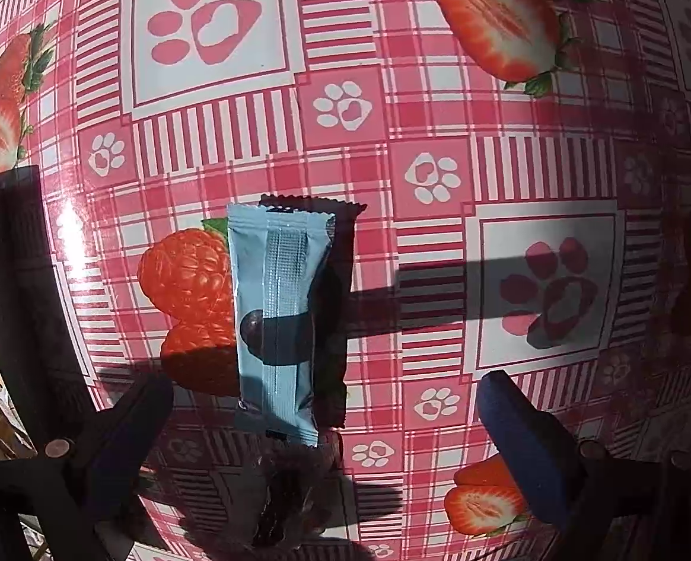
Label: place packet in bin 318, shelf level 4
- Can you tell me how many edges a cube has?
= A cube has 12 edges.
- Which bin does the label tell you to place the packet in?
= The label says to place it in bin 318.
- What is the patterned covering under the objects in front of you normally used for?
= It is normally used to cover and protect a table.
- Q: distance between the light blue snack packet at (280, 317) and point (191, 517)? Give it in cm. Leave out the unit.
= 21.2
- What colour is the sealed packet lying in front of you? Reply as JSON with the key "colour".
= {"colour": "light blue"}
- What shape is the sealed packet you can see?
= A long, narrow rectangle
